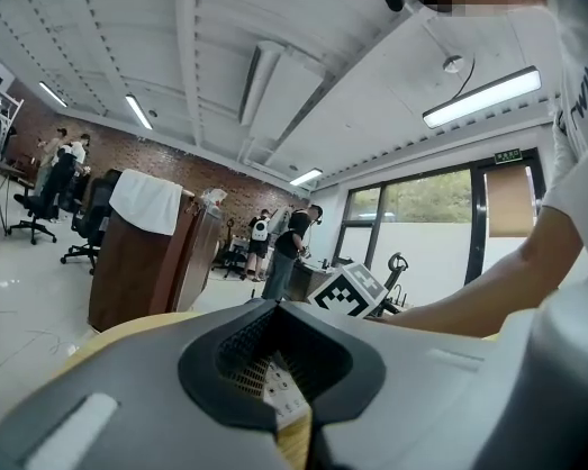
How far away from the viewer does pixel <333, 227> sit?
12.4 feet
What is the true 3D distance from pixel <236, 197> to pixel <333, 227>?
8.1 feet
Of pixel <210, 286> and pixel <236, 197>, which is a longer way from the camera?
Pixel <236, 197>
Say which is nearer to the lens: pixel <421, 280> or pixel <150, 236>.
Pixel <150, 236>
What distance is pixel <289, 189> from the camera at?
15.0 feet
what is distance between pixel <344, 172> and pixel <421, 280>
8.4 feet
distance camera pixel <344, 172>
11.7 feet
